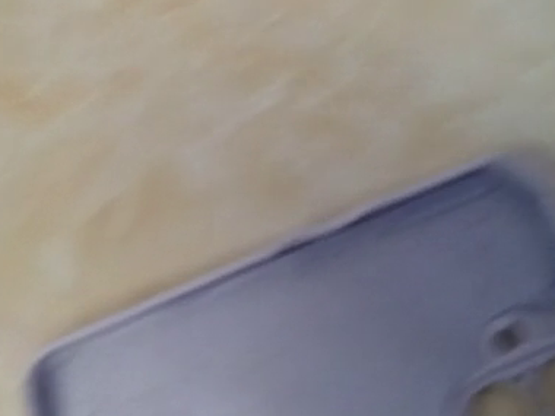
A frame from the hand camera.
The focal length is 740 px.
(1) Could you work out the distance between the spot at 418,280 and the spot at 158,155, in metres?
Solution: Straight line: 0.086 metres.
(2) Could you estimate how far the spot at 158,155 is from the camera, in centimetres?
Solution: It's 22.3 centimetres away.
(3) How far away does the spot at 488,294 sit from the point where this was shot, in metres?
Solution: 0.187 metres, roughly.
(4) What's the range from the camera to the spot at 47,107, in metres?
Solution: Roughly 0.239 metres from the viewpoint.
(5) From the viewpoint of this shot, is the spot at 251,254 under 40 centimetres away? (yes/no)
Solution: yes
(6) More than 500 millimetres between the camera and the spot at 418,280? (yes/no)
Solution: no
